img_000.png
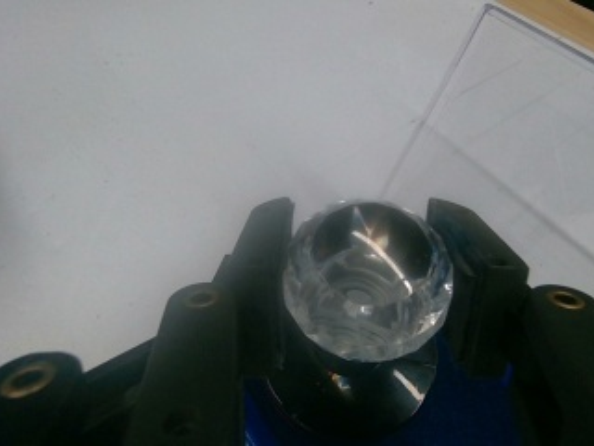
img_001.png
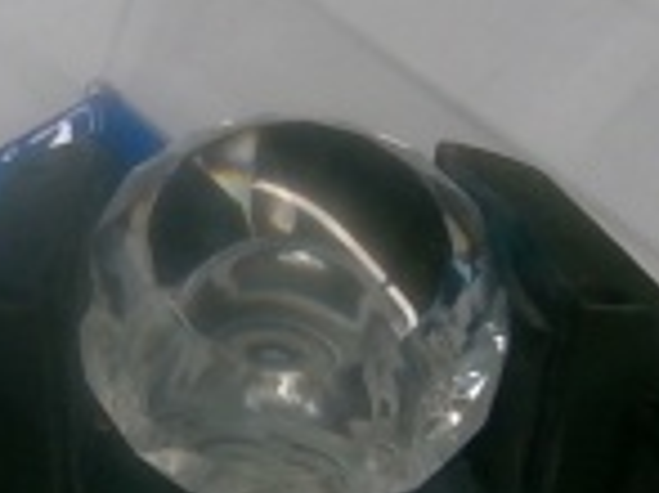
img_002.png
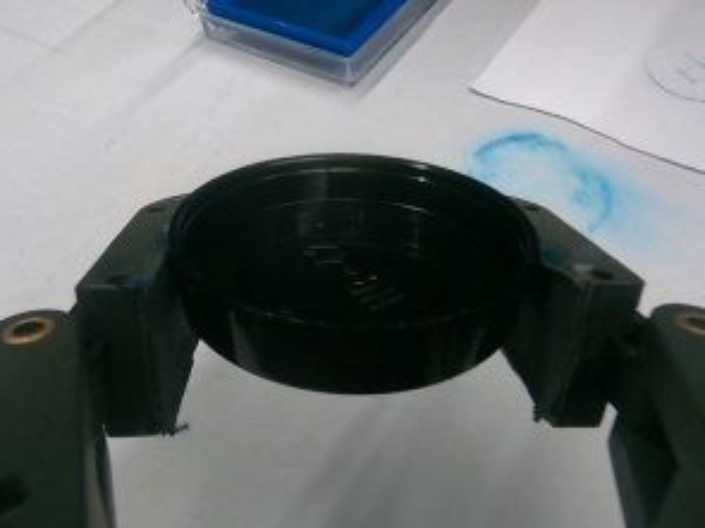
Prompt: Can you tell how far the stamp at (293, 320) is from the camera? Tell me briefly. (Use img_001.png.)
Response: The stamp at (293, 320) sits about 3.3 in away.

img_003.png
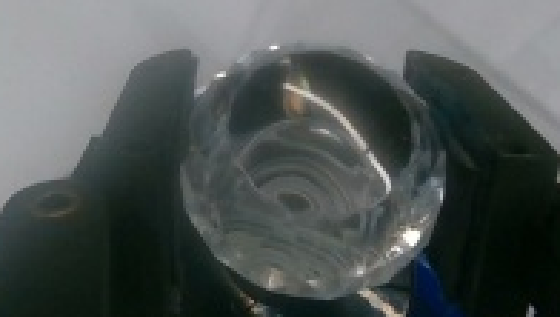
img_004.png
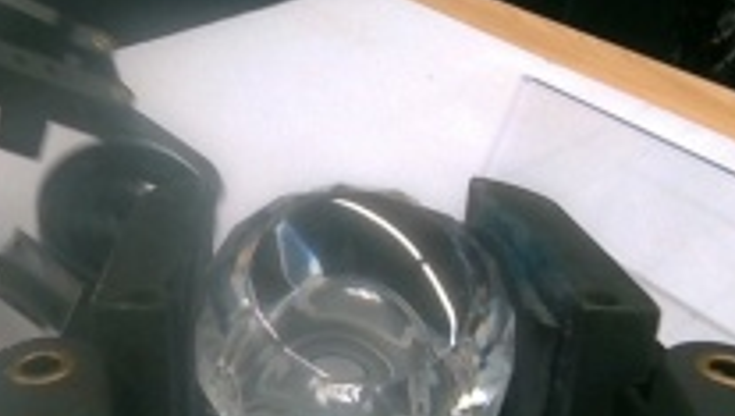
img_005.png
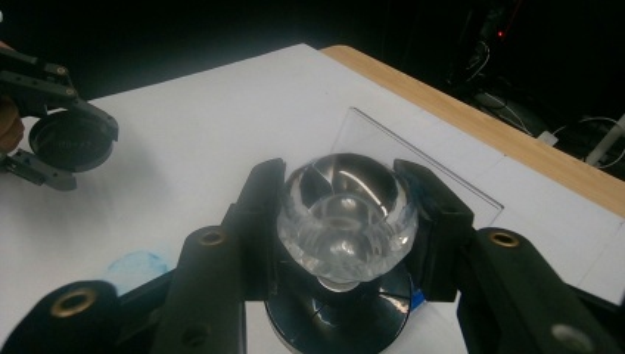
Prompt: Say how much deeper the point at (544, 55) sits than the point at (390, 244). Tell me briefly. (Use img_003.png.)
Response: Estimated 5.3 in.

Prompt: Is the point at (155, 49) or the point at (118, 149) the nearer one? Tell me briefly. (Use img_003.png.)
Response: The point at (118, 149) is the nearer one.

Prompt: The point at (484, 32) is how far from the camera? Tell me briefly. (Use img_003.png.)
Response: Approximately 8.6 in.

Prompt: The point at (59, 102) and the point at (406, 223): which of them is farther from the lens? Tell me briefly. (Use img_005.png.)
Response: The point at (59, 102) is further away.

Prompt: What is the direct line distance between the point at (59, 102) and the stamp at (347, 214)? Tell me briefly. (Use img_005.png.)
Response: It comes to 11.8 in.

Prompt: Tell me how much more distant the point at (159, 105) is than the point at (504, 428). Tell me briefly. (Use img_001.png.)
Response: Depth difference is 5.7 in.

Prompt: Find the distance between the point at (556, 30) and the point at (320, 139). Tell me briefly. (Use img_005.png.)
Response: Roughly 67.1 in in a straight line.

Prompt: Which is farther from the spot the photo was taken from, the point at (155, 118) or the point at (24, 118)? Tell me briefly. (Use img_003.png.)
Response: The point at (24, 118) lies farther out.

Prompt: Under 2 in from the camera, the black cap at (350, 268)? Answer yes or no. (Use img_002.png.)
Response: no

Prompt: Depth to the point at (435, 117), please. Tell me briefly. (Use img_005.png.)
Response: Roughly 17.0 in.

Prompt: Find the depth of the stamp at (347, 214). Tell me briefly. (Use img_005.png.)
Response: Depth: 3.3 in.

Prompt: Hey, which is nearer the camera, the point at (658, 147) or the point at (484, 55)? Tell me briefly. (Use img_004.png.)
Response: The point at (658, 147) is closest.

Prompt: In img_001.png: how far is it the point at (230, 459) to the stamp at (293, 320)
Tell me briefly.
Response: About 0.5 in.

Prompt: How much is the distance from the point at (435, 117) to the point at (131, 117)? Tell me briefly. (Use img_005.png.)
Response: ~15.6 in

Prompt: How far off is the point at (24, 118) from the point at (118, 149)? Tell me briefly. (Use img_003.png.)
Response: Roughly 4.7 in.

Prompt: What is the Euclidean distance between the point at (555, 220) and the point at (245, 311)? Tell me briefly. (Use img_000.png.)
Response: ~6.6 in

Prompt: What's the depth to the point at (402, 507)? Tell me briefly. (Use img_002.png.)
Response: Somewhere near 5.0 in.

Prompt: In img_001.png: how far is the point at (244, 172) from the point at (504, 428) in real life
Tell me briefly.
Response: Roughly 1.3 in in a straight line.

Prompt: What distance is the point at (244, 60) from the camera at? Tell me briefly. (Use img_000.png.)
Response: 9.9 in.

